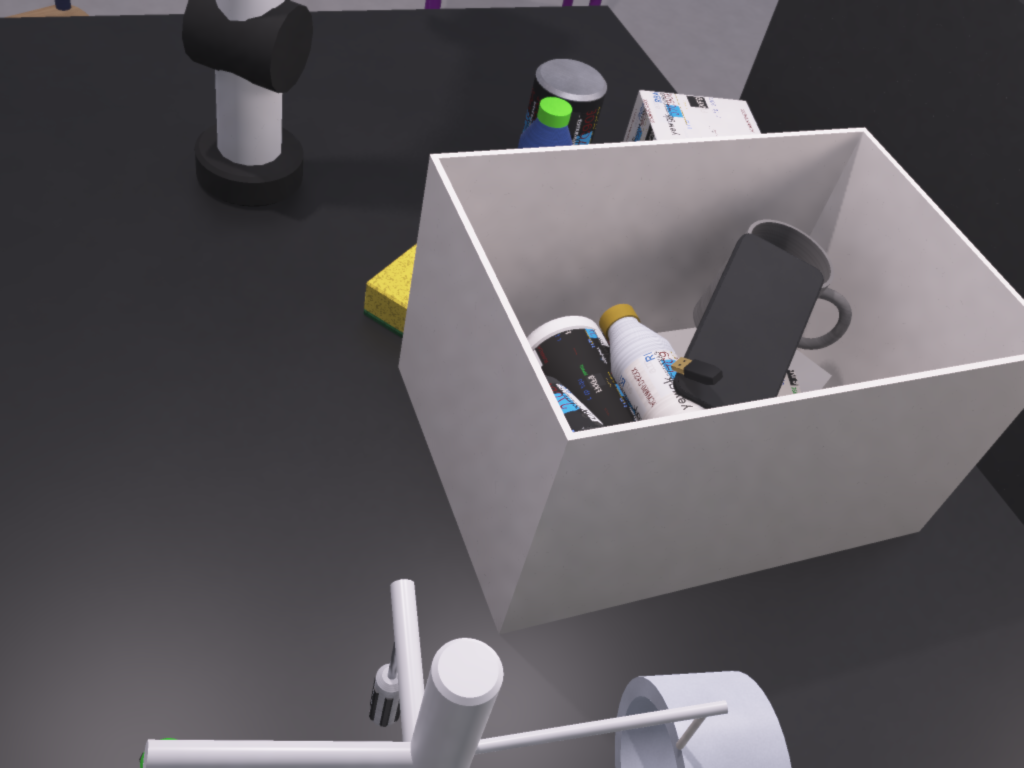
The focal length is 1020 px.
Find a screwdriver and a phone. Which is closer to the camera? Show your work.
Screwdriver: pixel (385, 694), depth ~ 55.1 cm
Phone: pixel (752, 324), depth ~ 74.7 cm
Compare the depths: 55.1 < 74.7
Closer to the camera: screwdriver
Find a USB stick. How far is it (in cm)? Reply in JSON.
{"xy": [698, 371], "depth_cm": 70.3}
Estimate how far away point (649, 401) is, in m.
0.732
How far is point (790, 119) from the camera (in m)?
1.520
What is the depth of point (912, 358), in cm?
82.7
